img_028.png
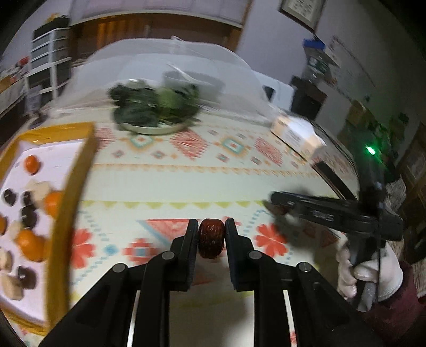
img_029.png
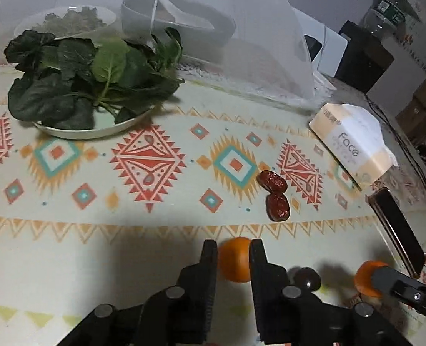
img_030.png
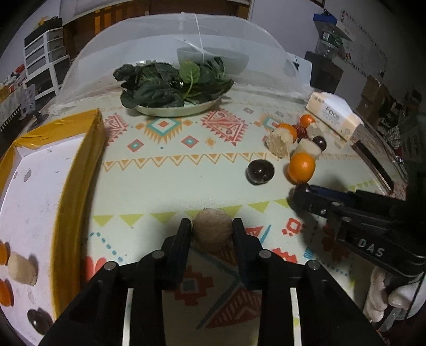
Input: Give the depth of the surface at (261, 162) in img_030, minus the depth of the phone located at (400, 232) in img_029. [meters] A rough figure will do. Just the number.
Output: -0.11
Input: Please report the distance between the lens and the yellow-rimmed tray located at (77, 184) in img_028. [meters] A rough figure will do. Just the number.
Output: 0.16
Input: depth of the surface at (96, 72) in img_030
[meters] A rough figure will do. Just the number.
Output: 0.27
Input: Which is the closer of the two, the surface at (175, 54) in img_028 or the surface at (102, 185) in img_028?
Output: surface at (102, 185) in img_028
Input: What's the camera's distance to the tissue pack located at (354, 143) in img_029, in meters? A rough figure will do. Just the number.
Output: 0.29
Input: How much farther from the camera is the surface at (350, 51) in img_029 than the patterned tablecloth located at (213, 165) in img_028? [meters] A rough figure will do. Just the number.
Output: 0.87
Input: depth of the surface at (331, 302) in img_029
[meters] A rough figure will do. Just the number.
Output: 0.18
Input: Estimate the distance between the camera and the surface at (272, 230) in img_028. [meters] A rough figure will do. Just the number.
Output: 0.21
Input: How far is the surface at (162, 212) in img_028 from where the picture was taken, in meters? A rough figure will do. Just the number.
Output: 0.19
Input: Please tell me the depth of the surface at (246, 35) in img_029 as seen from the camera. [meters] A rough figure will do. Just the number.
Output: 0.32
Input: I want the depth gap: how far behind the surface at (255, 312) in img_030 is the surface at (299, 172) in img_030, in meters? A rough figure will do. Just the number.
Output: 0.07
